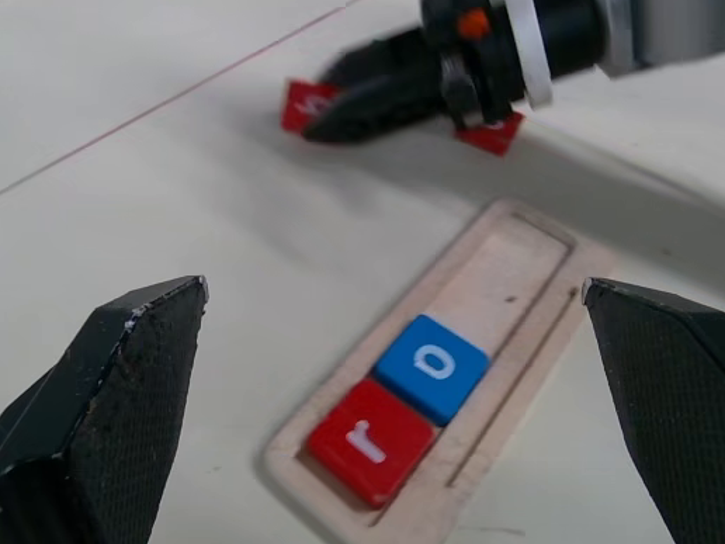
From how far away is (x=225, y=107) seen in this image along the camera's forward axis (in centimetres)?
27.9

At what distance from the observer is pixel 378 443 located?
0.176 metres

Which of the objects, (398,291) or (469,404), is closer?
(469,404)

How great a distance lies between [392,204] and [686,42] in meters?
0.136

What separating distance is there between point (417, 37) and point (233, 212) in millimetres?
119

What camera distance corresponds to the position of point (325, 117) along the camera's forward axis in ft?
0.862

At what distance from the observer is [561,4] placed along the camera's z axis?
22.4cm

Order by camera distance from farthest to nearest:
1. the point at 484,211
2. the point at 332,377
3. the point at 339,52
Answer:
the point at 339,52 → the point at 484,211 → the point at 332,377

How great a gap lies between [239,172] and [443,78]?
0.330 ft

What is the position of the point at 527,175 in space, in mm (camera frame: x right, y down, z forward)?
(82, -49, 278)

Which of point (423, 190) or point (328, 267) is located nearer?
point (328, 267)

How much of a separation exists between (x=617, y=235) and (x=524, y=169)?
0.055 meters

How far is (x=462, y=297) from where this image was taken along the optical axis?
0.224 metres

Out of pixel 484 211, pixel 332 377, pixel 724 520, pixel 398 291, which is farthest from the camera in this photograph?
pixel 484 211

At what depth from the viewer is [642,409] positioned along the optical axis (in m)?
0.086

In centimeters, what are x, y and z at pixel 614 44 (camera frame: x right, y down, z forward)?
(10.5, -9.5, 23.0)

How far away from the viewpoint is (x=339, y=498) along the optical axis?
169mm

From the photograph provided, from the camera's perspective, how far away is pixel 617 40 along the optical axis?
22.9 cm

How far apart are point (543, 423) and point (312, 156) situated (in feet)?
0.513

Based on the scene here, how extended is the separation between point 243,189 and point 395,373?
0.368 feet

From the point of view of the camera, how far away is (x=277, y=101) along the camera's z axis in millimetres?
288

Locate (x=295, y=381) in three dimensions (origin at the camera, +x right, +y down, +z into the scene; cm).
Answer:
(-2.3, 3.8, 19.4)

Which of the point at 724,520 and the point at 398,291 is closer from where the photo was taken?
the point at 724,520
